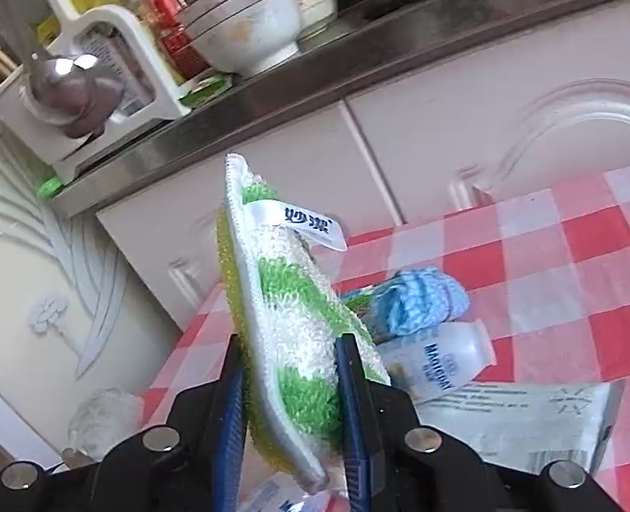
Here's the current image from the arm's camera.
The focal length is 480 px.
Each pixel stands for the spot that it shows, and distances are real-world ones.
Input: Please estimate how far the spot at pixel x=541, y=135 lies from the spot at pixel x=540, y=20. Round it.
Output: 11 cm
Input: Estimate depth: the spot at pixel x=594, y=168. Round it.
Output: 41 cm
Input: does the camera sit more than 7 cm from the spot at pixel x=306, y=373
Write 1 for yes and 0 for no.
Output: 1
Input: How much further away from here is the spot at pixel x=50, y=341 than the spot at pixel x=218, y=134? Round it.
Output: 14 cm
